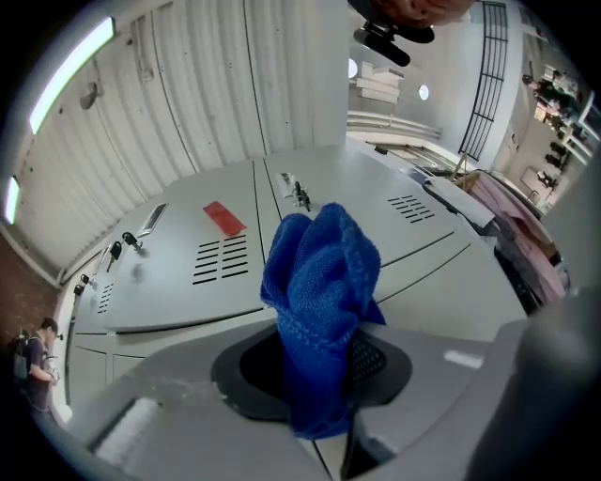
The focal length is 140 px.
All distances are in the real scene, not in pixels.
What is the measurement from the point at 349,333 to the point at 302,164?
13.98 inches

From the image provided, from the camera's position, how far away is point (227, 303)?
0.396ft

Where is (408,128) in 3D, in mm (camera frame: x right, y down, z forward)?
(3070, -3402, 2862)

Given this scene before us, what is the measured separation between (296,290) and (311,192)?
201mm

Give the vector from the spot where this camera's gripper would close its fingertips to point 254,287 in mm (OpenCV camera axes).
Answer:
(-56, -11, 22)

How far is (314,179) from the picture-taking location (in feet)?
0.87

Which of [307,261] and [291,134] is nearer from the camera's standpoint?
[307,261]

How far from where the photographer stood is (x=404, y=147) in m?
3.13

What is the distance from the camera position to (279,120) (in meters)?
1.04

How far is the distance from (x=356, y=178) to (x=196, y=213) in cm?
31.2

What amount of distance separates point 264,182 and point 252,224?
0.13 meters

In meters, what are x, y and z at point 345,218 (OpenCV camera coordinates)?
(0.022, -0.014, 0.073)

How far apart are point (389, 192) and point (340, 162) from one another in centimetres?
16.2

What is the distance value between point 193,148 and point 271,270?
63.22 inches

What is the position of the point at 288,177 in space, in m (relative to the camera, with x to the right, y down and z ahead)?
(-0.031, -0.141, 0.278)

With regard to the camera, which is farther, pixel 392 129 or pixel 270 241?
pixel 392 129

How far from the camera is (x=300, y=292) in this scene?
0.236 feet

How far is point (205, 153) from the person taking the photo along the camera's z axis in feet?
3.42

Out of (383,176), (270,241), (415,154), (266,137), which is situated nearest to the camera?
(270,241)

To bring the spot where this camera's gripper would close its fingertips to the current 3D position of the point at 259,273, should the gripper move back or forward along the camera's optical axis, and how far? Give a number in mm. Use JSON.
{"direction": "forward", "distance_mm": 32}

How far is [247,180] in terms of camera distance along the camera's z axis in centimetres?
28.1

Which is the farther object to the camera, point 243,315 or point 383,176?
point 383,176

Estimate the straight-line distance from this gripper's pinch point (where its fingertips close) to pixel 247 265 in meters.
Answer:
0.09

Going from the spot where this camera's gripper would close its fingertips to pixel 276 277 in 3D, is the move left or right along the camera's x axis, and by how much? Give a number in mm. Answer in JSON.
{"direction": "left", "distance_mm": 24}

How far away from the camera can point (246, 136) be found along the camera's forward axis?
1.07 metres

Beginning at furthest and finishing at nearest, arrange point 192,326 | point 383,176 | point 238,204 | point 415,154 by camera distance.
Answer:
1. point 415,154
2. point 383,176
3. point 238,204
4. point 192,326

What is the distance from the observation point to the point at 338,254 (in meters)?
0.07
